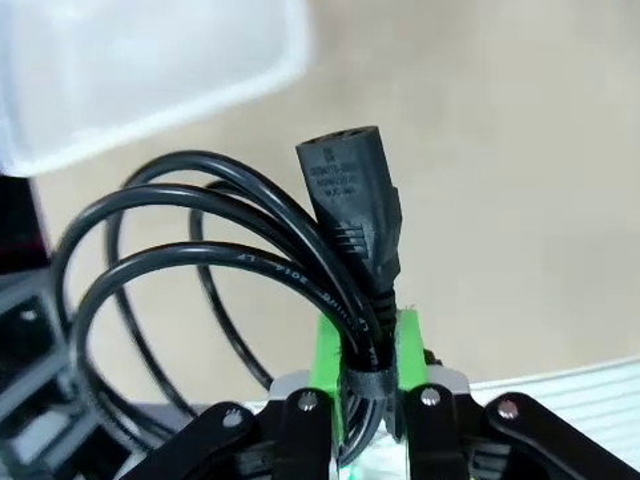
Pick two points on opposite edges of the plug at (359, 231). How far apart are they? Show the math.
Actual size ~ 2.2 cm
Edges: (330, 241), (401, 219)
Apparent size = sqrt((401 - 330)**2 + (241 - 219)**2) = 74 px
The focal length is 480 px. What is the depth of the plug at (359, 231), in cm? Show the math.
Distance = focal length * actual size / apparent size = 480 * 2.2 / 74 = 14.3 cm
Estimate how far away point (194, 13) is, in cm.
41.8
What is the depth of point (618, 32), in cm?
38.9
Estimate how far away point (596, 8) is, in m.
0.385
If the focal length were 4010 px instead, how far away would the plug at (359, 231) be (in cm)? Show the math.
Distance = focal length * actual size / apparent size = 4010 * 2.2 / 74 = 119.2 cm
